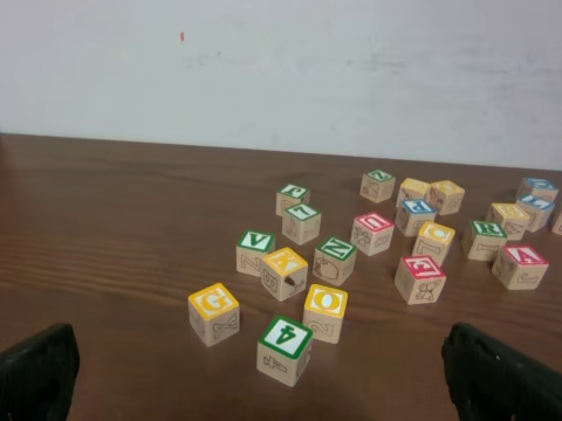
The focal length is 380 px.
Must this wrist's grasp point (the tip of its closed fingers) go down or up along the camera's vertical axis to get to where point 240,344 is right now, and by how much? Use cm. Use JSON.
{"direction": "down", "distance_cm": 6.9}

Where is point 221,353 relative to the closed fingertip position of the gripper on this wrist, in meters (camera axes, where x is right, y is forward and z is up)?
(-0.038, 0.188, -0.074)

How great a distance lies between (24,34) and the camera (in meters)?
0.554

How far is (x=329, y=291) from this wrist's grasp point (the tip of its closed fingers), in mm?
217

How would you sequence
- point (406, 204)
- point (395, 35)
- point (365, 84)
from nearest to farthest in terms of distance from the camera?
1. point (406, 204)
2. point (395, 35)
3. point (365, 84)

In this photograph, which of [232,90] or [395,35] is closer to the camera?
[395,35]

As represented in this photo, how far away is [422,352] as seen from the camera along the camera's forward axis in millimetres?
297

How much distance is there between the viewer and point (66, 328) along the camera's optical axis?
3.48 inches

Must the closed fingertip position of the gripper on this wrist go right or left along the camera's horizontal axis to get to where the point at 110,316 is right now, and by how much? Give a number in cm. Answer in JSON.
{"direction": "left", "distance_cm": 13.5}

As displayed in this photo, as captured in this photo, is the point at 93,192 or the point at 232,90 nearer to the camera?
the point at 93,192

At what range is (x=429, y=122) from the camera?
22.92 inches

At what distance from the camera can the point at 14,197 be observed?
0.459 m

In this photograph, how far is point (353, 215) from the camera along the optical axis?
46.1 cm

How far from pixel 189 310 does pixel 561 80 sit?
0.579 meters

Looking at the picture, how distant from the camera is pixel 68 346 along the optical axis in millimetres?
89

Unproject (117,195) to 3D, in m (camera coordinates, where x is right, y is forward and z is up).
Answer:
(-0.209, 0.474, 0.019)

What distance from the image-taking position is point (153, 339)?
0.947 ft

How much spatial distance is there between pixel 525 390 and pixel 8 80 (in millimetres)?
756

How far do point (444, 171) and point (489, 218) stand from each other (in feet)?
0.504

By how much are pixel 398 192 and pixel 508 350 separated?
45.0 centimetres

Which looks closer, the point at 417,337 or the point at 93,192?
the point at 417,337

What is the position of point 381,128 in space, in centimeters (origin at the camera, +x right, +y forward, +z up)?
(15.2, 59.1, 12.6)

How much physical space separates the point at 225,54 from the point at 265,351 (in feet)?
1.449

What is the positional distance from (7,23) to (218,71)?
1.083ft

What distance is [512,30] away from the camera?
0.514 meters

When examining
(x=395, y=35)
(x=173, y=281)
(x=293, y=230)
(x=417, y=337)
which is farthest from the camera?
(x=395, y=35)

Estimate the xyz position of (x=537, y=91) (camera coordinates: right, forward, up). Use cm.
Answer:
(35.9, 55.1, 16.6)
